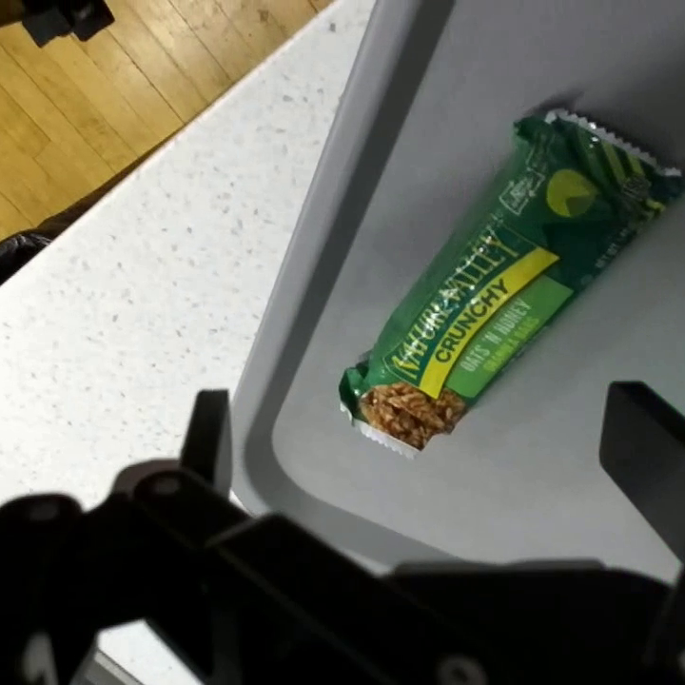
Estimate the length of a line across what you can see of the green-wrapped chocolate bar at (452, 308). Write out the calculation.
Actual size ~ 13.0 cm
Opposite edges: (351, 414), (617, 138)
Size in pixels = sqrt((617 - 351)**2 + (414 - 138)**2) = 383 px
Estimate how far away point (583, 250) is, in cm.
20.8
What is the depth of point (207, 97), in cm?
127.7
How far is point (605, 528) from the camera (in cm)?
30.4
